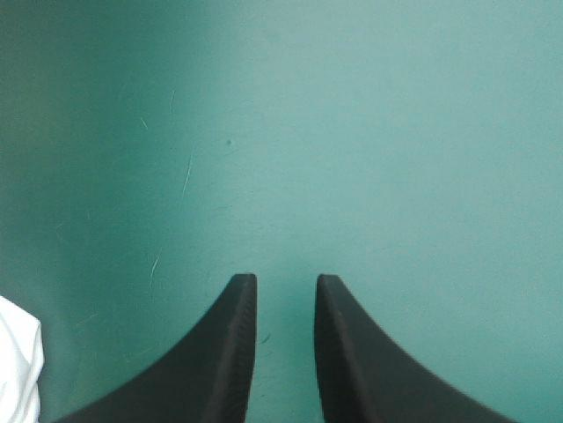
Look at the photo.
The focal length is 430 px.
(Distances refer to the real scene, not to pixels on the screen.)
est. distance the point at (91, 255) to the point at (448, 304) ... 27 centimetres.
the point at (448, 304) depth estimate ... 32 centimetres.
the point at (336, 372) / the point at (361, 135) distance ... 28 centimetres.
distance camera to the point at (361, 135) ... 35 centimetres.
